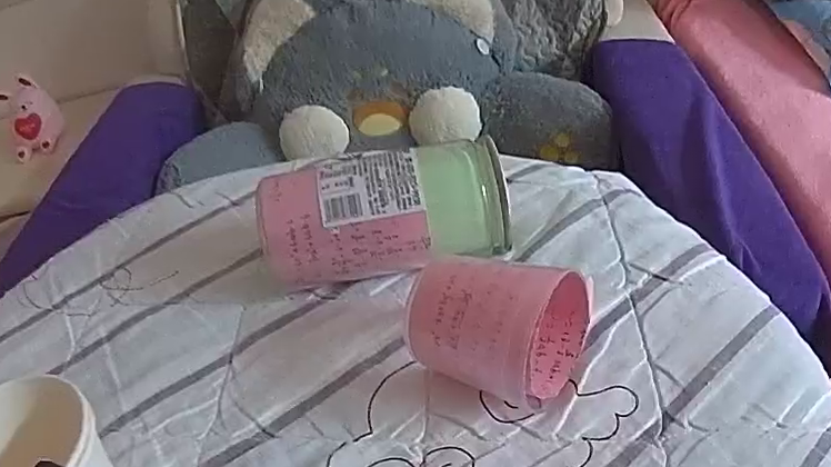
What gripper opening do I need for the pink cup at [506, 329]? 5.9 centimeters.
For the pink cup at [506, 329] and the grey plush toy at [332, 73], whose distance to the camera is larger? The grey plush toy.
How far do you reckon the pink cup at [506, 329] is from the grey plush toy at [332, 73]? 71.0 centimeters.
